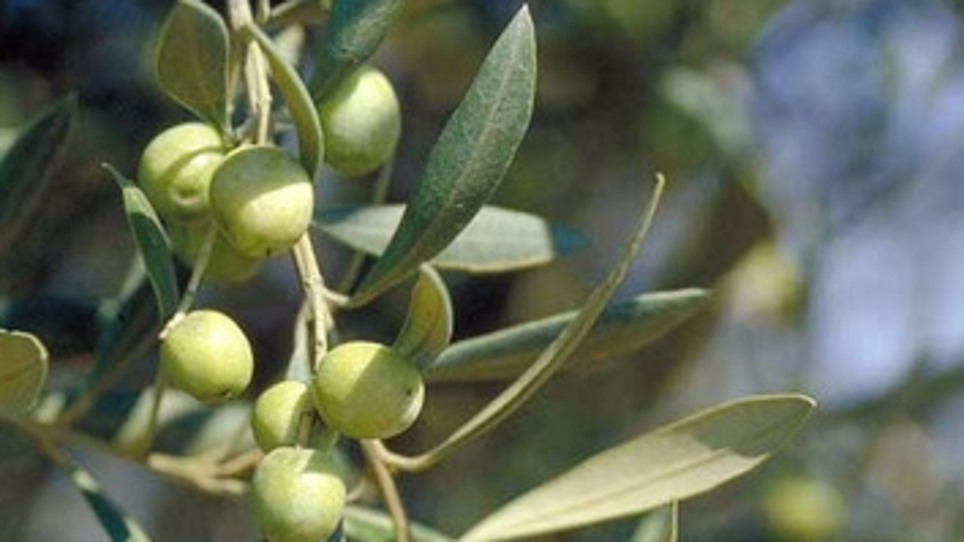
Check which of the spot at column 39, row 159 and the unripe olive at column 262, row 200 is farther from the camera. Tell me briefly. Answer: The spot at column 39, row 159 is further.
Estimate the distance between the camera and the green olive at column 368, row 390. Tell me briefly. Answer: 403 millimetres, roughly.
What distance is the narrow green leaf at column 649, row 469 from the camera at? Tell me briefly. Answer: 446 millimetres or so.
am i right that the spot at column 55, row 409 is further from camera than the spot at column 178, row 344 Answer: Yes
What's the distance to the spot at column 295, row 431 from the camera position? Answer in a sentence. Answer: The camera is 417 millimetres from the spot at column 295, row 431.
